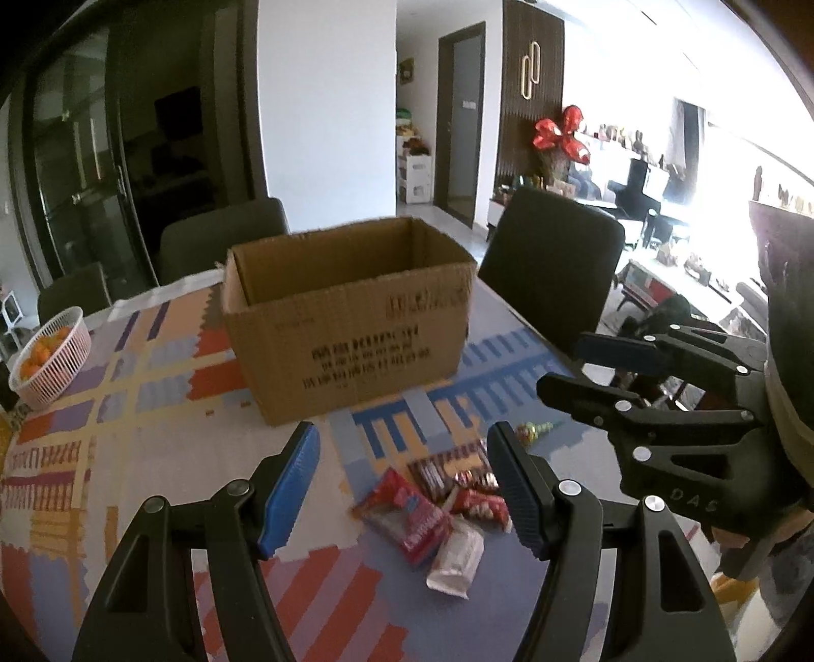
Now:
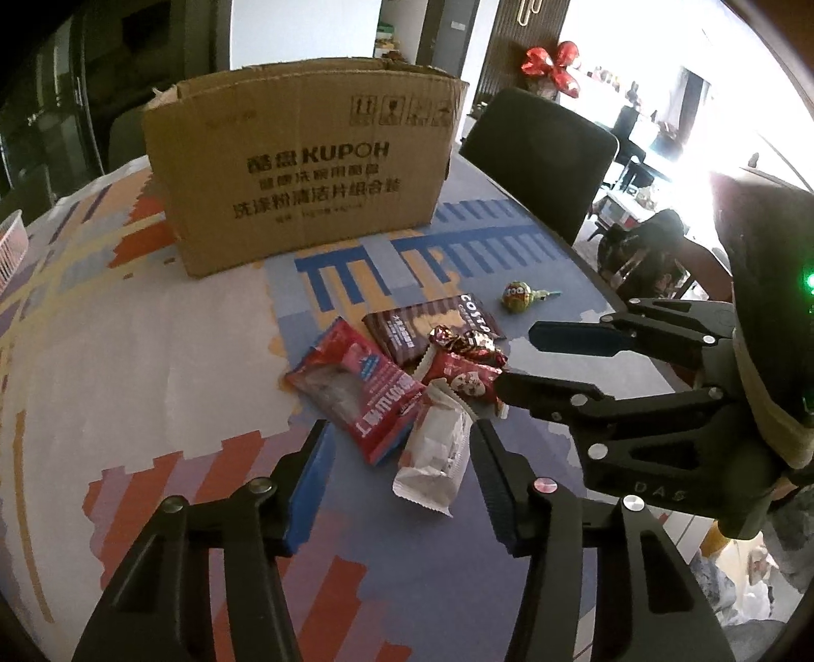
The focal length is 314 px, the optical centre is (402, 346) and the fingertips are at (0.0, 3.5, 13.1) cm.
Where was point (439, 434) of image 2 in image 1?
[457, 550]
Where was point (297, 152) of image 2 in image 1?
[349, 342]
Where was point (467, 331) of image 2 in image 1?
[483, 472]
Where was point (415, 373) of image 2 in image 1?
[444, 506]
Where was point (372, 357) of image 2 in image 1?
[414, 497]
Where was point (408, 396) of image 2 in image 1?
[439, 523]
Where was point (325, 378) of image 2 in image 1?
[382, 513]
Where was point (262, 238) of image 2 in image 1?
[325, 398]
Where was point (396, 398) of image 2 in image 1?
[431, 525]
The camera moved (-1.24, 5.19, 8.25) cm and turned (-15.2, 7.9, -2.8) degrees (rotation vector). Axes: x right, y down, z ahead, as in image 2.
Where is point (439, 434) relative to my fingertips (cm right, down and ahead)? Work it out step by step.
Same point in image 1: (457, 550)
Lens distortion: too large to triangulate
Depth by eye ≈ 14.2 cm
Right of the camera = (x − centre x) × depth / focal length = (439 − 402) × 14.2 / 314 = 1.7 cm
Down from the camera = (y − centre y) × depth / focal length = (434 − 346) × 14.2 / 314 = 4.0 cm
From the fingertips = (right, down, depth) − fingertips = (1.7, 4.0, 14.2) − (0.0, 3.5, 13.1) = (1.7, 0.5, 1.1) cm
Between the fingers? maybe
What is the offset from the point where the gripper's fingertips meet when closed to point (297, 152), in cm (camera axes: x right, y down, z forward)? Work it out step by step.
Same point in image 1: (349, 342)
Lens distortion: too large to triangulate
Depth by eye ≈ 17.0 cm
Right of the camera ≈ -6.9 cm
Down from the camera ≈ -12.8 cm
From the fingertips = (right, down, depth) − fingertips = (-6.9, -12.8, 17.0) − (0.0, 3.5, 13.1) = (-6.9, -16.3, 3.9) cm
Between the fingers? no
